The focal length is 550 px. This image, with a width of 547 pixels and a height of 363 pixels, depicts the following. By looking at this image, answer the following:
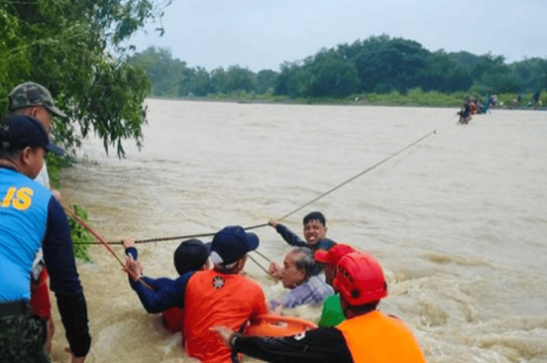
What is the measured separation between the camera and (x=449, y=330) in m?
5.83

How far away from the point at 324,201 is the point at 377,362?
10.8m

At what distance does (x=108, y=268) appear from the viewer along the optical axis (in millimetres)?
7158

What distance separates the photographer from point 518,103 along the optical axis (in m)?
55.3

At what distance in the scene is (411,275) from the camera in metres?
7.93

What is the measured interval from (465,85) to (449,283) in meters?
74.9

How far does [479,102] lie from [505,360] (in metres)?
47.5

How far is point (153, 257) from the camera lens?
806 cm

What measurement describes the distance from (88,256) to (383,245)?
4.91 meters

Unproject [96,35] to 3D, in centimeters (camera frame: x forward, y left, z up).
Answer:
(1095, 354, 293)

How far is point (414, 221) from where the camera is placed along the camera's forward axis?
11.3 metres

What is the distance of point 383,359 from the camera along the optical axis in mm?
2457

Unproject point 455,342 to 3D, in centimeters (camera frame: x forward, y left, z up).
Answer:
(549, -184, -163)

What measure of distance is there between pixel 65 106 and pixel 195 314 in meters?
7.76

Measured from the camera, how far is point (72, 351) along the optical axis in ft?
8.76

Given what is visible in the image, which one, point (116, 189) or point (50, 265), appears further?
point (116, 189)

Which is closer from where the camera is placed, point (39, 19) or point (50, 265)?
point (50, 265)

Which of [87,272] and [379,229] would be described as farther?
[379,229]

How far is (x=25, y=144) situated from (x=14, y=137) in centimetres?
5

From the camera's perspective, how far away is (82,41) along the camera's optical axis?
988 cm

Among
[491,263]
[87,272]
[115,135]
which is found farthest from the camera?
[115,135]

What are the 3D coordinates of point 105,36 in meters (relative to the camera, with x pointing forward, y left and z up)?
(11.86, 3.64, 3.15)

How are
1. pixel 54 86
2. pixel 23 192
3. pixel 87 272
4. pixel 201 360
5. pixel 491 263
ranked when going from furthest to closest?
pixel 54 86
pixel 491 263
pixel 87 272
pixel 201 360
pixel 23 192
